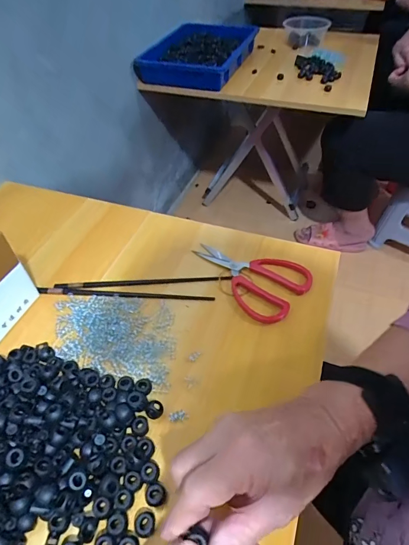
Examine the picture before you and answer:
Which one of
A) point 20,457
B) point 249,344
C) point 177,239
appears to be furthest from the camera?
point 177,239

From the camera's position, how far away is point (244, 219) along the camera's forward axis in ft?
4.661

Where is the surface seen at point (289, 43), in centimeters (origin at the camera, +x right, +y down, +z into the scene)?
(27.5, -74.2, 114.1)

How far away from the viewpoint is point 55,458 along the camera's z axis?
312 millimetres

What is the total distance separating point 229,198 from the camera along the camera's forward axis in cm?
140.2

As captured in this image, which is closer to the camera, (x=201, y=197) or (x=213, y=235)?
(x=213, y=235)

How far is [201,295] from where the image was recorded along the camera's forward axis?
45.9 cm

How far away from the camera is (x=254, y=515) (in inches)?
9.41

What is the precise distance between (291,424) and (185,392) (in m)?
0.141

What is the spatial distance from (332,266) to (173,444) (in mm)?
316

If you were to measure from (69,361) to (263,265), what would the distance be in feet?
0.889

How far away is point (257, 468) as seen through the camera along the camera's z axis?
0.227 m

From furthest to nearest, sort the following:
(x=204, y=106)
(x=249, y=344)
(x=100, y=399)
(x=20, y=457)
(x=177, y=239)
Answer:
(x=204, y=106), (x=177, y=239), (x=249, y=344), (x=100, y=399), (x=20, y=457)

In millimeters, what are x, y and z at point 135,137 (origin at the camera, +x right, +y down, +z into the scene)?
(-203, -399, 1039)

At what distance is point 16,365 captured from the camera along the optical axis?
38.1 cm

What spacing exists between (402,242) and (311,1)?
1.282 meters

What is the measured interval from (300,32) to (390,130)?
0.448 metres

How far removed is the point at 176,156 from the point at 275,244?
35.98 inches

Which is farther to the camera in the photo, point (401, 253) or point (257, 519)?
point (401, 253)

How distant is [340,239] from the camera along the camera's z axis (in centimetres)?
120.6

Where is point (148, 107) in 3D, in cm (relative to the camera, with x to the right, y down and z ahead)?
(-16.6, -49.0, 104.5)

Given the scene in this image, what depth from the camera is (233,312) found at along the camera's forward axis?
44.0cm

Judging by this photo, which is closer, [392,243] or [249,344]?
[249,344]
